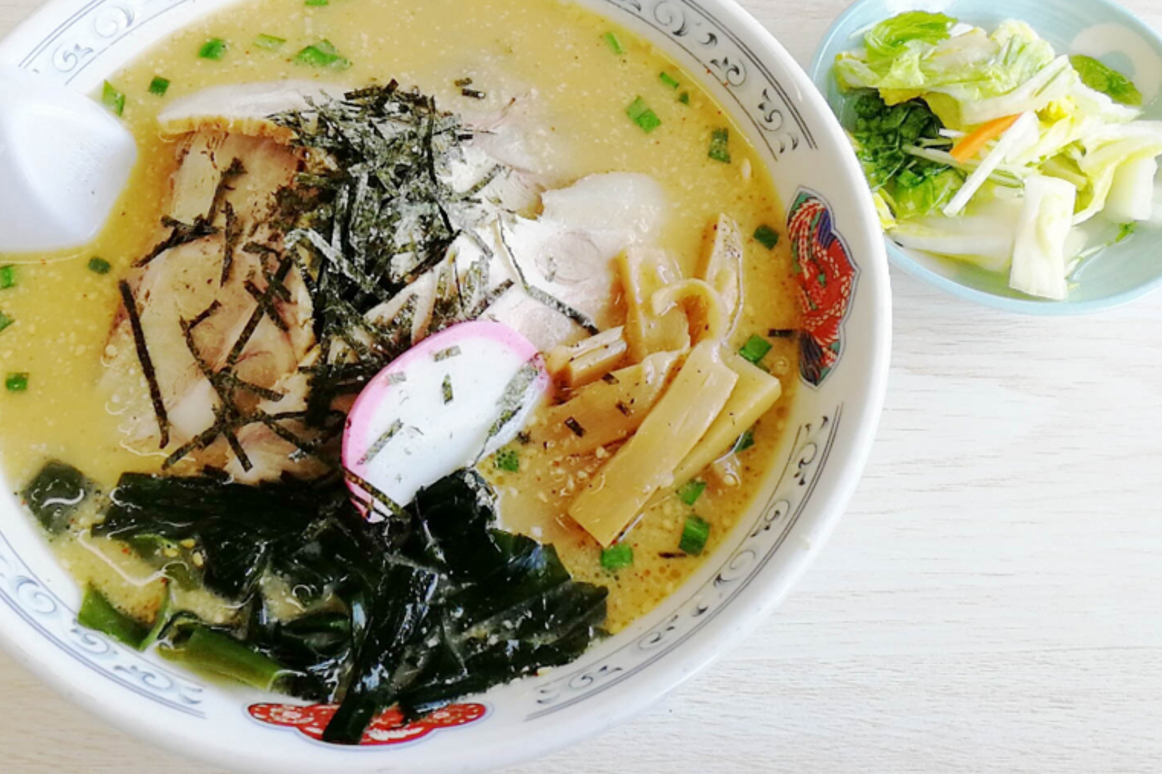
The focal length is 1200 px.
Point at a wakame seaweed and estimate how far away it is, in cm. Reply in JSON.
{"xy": [359, 591], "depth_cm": 21.8}
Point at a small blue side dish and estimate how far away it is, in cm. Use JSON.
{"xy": [1066, 34], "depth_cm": 31.5}
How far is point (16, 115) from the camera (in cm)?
22.2
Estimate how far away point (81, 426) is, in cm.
23.4
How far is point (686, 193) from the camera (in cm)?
25.7
